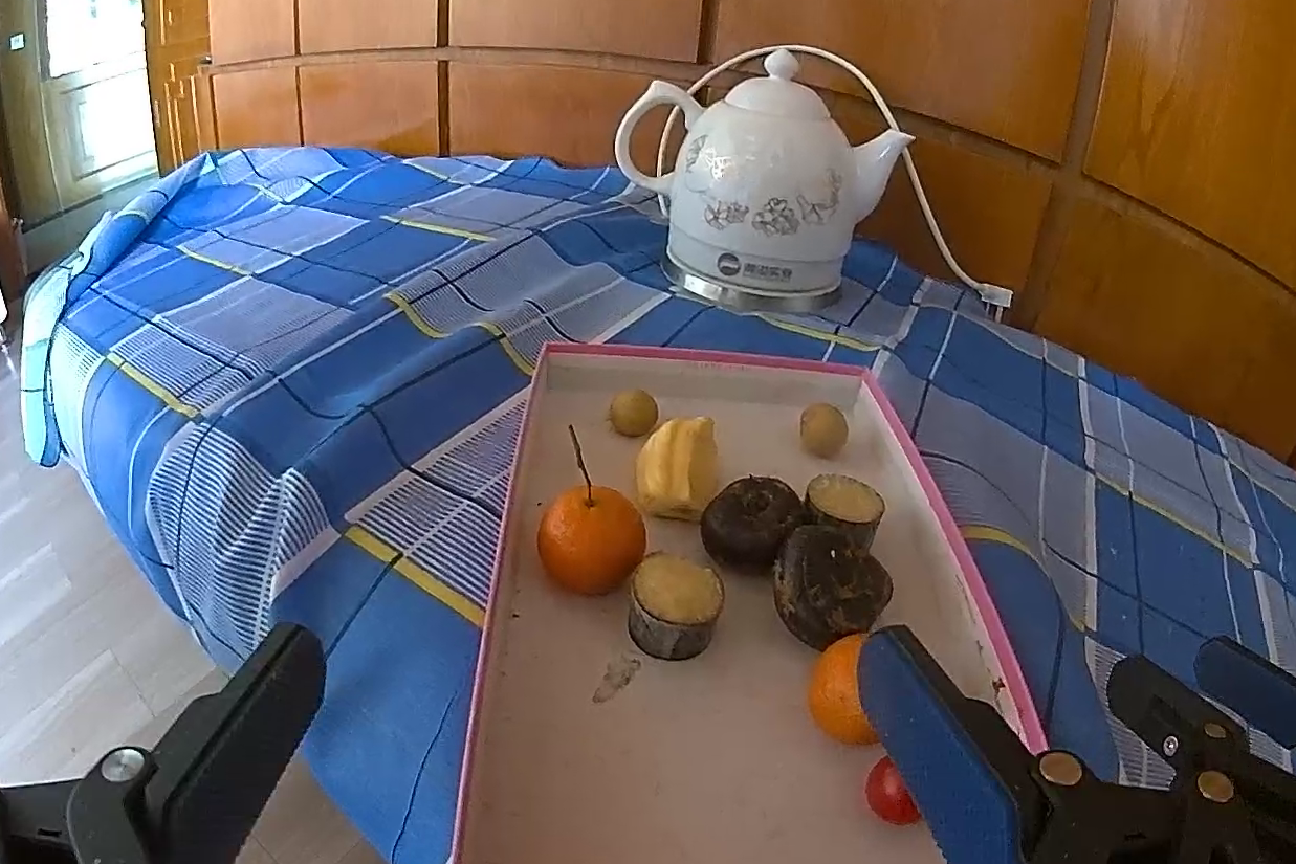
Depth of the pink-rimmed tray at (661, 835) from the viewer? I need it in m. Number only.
0.169
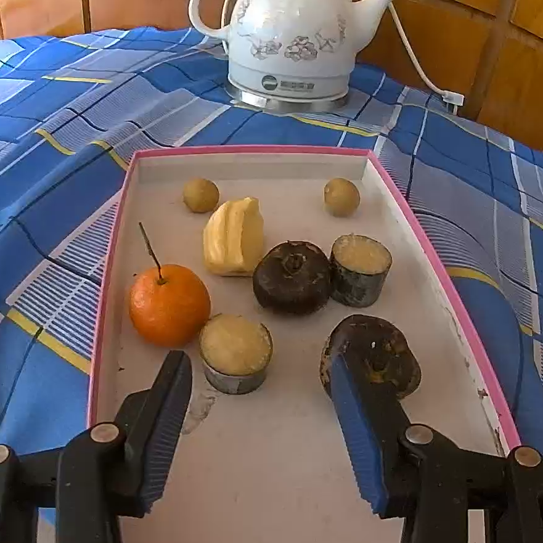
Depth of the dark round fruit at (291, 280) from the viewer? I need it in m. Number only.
0.197
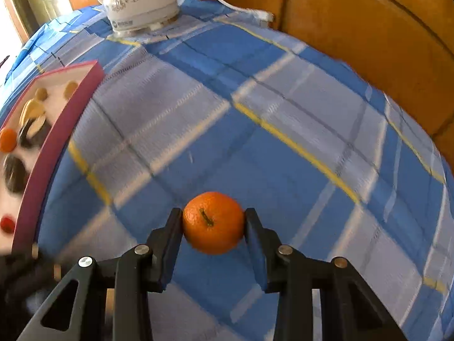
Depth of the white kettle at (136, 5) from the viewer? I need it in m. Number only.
0.232
